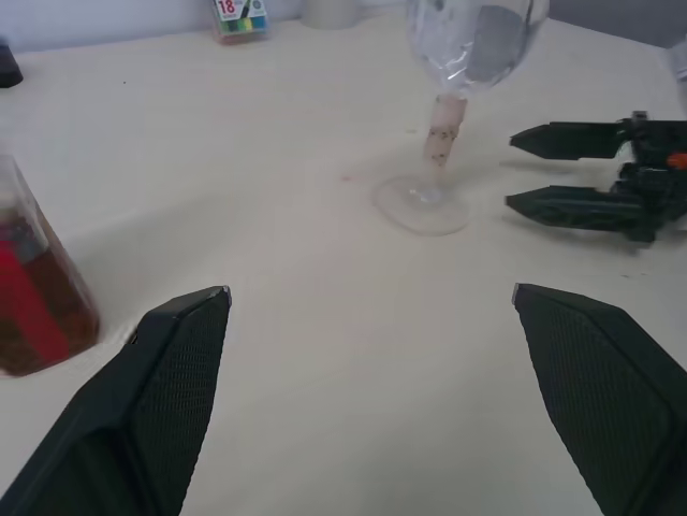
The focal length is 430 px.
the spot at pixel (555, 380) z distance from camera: 8.4 cm
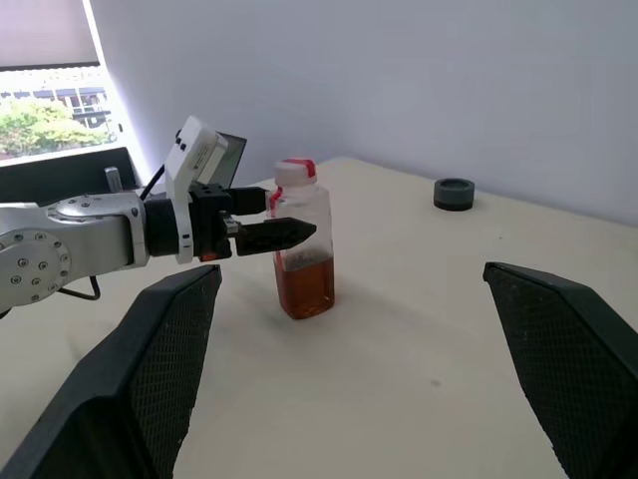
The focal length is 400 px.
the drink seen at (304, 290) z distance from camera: 38.3 cm
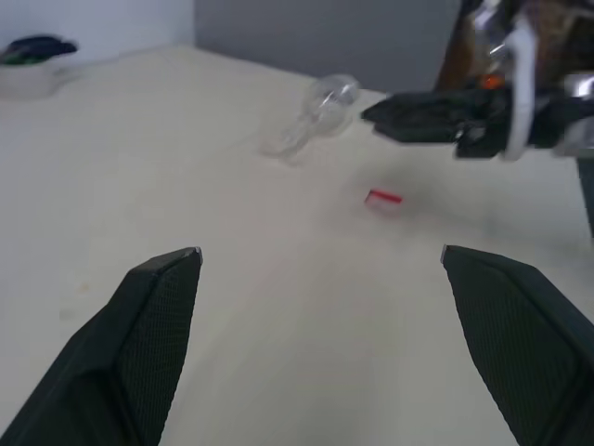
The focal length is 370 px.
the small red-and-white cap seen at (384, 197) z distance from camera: 38.0 cm
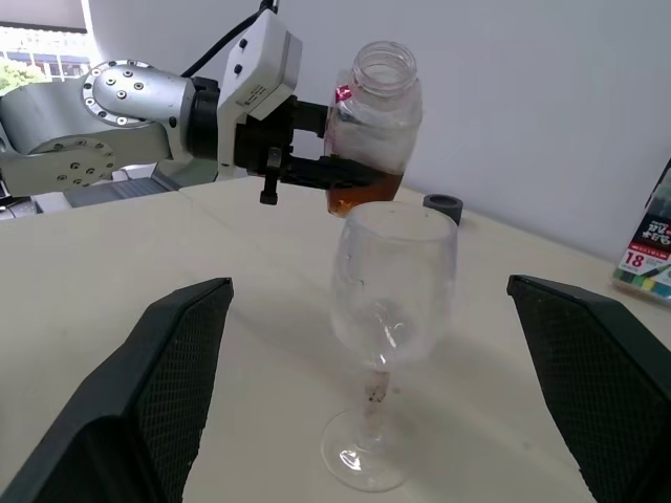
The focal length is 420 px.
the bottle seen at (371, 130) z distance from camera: 26.0 cm
